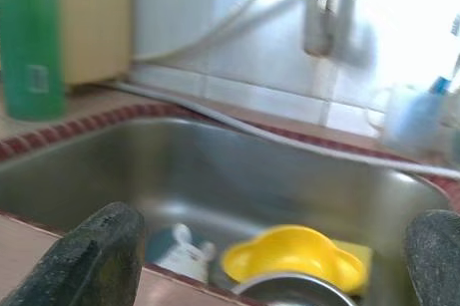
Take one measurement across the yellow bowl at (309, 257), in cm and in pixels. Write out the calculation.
Real size ≈ 14.6 cm
Edges: (228, 249), (362, 263)
Size in pixels = √((362 - 228)² + (263 - 249)²) = 135 px
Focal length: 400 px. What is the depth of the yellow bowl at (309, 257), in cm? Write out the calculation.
Distance from the camera = focal length × real size / size in pixels = 400 × 14.6 / 135 = 43.3 cm
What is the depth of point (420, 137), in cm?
48.3
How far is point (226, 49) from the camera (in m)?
0.59
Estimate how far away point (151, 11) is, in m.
0.60
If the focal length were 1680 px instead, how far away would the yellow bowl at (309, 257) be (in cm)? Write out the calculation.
Distance from the camera = focal length × real size / size in pixels = 1680 × 14.6 / 135 = 181.7 cm
